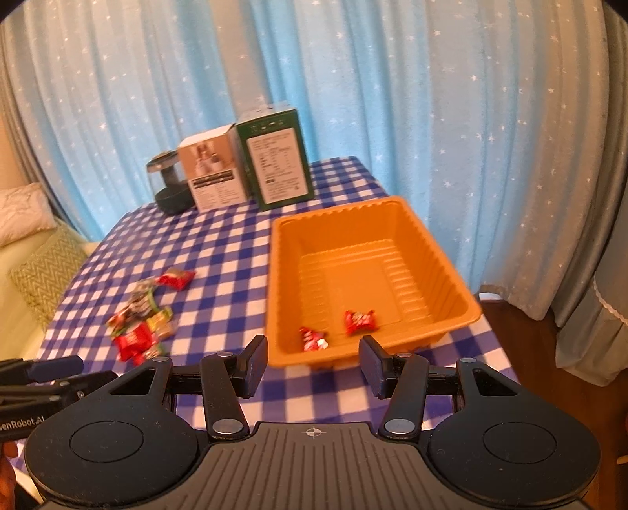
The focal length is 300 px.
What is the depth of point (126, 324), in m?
0.422
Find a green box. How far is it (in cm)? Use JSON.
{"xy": [271, 139], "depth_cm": 53.6}
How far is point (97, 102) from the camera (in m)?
0.782
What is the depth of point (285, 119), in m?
0.516
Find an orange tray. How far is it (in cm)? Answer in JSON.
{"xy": [367, 255], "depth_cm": 45.5}
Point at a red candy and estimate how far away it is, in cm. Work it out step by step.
Position in the image: (356, 321)
Edge pixels: (345, 323), (375, 318)
Apparent span = sqrt((375 - 345)**2 + (323 - 318)**2) = 30 px
Physical span ~ 3.7 cm
Depth = focal length * physical span / apparent span = 300 * 3.7 / 30 = 37.0 cm
